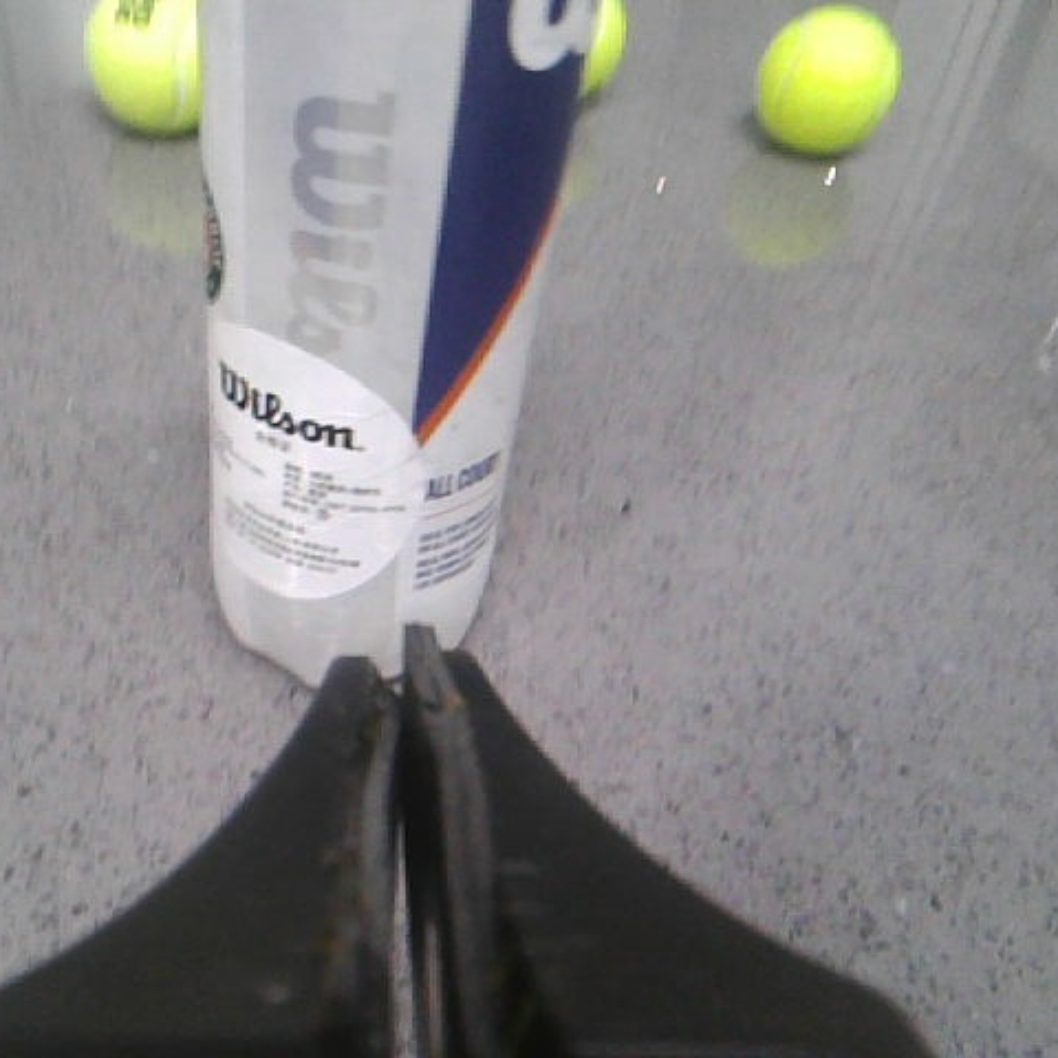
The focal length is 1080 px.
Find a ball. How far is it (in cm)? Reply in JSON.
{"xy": [827, 76], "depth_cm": 52.8}
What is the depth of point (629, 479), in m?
0.355
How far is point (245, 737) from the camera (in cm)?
27.1
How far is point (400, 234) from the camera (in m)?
0.192
